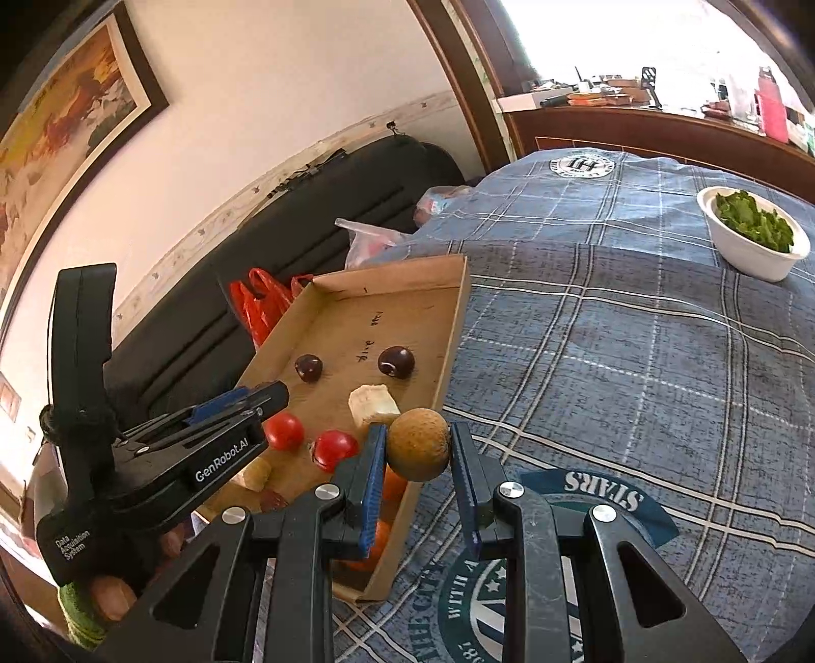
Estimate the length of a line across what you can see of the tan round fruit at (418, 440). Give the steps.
True size ≈ 2.7 cm
Endpoints: (418, 408), (418, 481)
Apparent size = 481 - 408 = 73 px
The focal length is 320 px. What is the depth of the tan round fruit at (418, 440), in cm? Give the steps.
Depth = focal length * true size / apparent size = 320 * 2.7 / 73 = 11.8 cm
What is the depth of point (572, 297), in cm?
25.1
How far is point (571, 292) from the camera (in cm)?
25.5
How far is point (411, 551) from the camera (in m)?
0.161
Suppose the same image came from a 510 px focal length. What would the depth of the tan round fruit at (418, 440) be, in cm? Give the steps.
Depth = focal length * true size / apparent size = 510 * 2.7 / 73 = 18.9 cm
